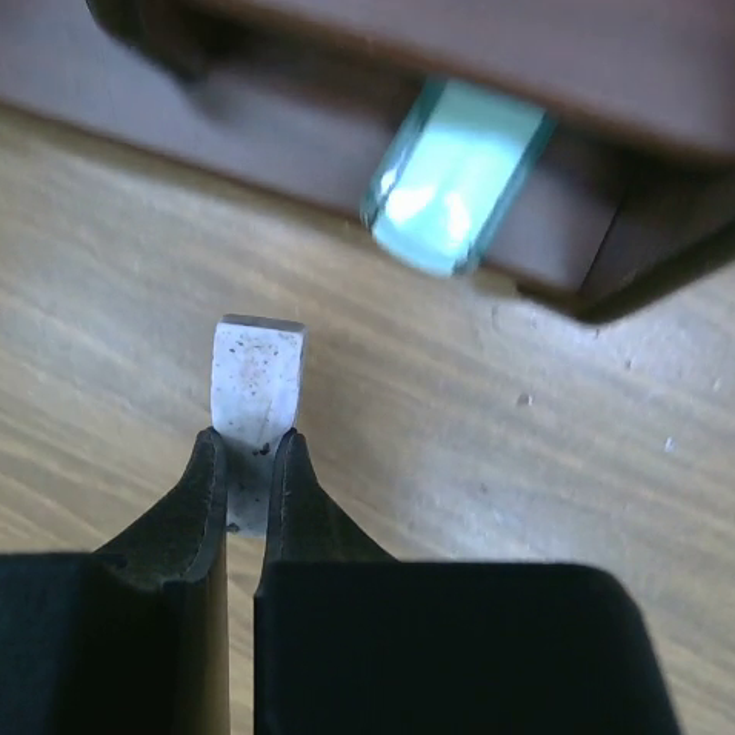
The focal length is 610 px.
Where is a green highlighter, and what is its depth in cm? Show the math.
Position in the image: (468, 143)
Edge pixels: (394, 140), (508, 205)
Apparent size = sqrt((508 - 394)^2 + (205 - 140)^2) = 131 px
Real size: about 2.6 cm
Depth = focal length * real size / apparent size = 610 * 2.6 / 131 = 12.1 cm
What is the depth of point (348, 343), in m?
0.185
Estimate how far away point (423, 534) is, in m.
0.195
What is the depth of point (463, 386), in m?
0.184
